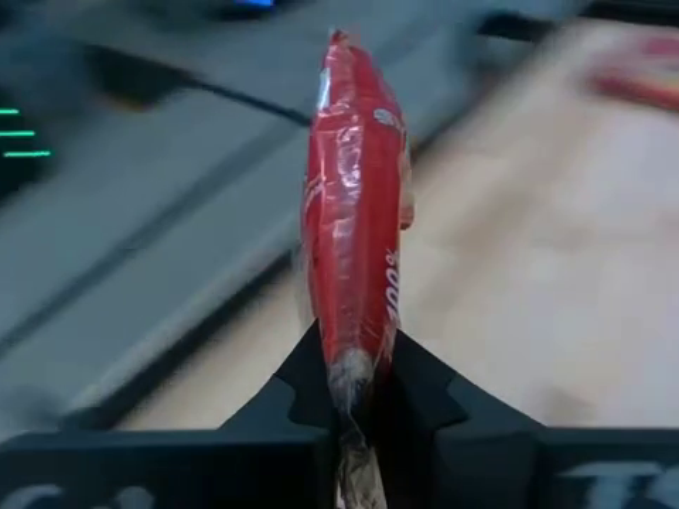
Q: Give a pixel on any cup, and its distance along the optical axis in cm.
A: I don't see the cup anywhere in the frame.
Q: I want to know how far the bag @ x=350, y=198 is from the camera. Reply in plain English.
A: It's about 8.1 cm away.
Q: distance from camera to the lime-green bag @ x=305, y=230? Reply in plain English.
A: I can't answer that: there isn't a lime-green bag in the photo.
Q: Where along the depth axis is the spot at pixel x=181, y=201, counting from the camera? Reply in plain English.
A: Its depth is about 187.0 cm.
